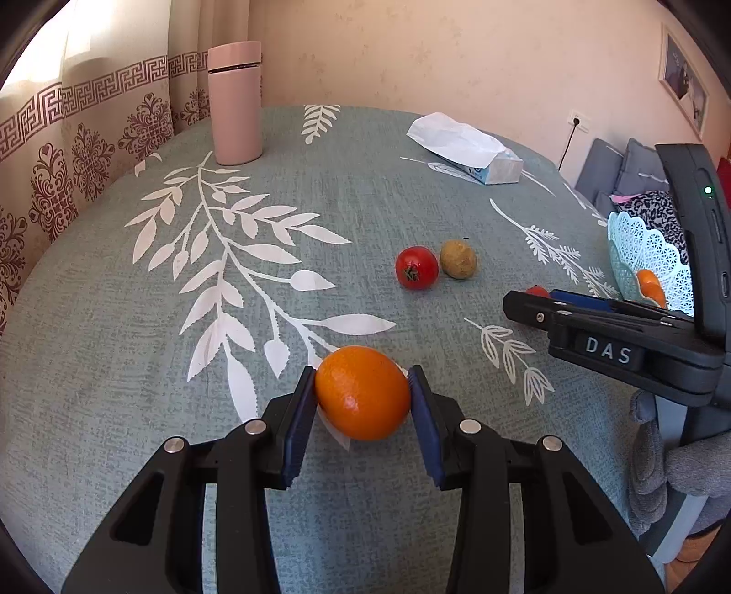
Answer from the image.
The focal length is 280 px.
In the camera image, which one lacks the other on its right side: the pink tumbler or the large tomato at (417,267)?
the large tomato
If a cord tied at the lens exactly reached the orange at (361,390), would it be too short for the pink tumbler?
yes
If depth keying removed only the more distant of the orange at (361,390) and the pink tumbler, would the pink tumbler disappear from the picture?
yes
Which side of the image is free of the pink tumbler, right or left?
right
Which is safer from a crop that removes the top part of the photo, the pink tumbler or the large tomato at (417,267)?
the large tomato
